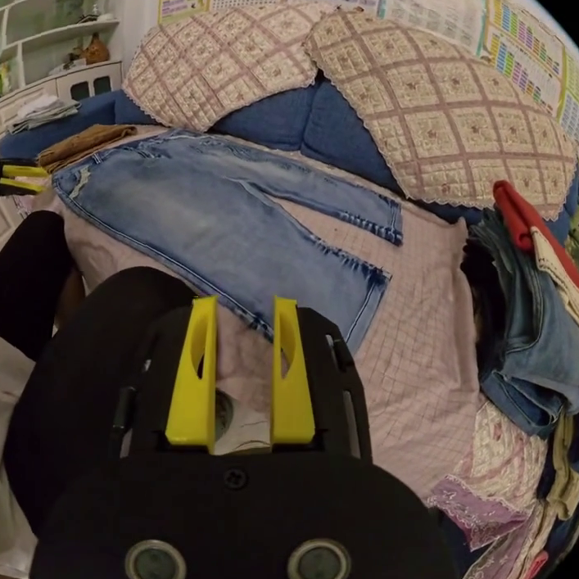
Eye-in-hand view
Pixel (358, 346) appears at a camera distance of 0.353 meters.
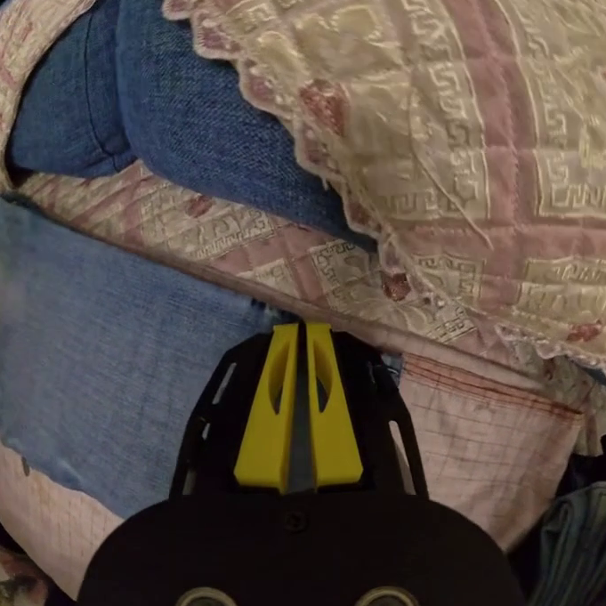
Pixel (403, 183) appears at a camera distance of 0.122 meters.
